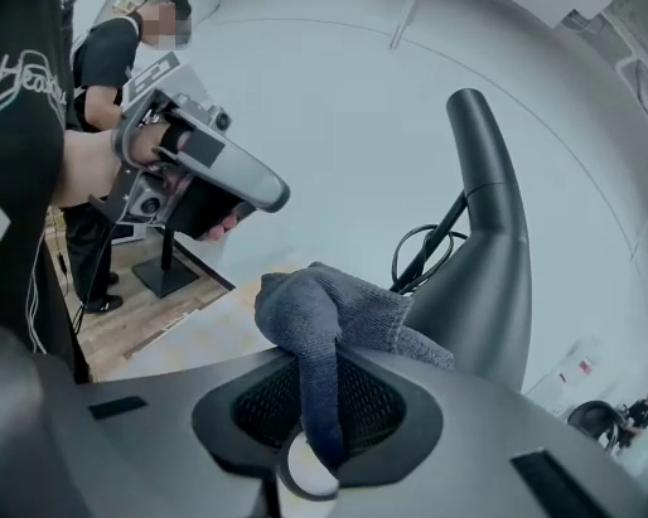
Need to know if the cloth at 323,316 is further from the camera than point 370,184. nope
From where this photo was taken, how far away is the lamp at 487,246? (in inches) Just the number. 4.3
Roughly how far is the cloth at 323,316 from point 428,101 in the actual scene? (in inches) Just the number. 49.5
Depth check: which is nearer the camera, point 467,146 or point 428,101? point 467,146
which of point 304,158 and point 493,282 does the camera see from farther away point 304,158
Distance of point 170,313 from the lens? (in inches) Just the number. 41.3
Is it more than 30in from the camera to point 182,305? yep
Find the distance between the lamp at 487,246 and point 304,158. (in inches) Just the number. 44.4
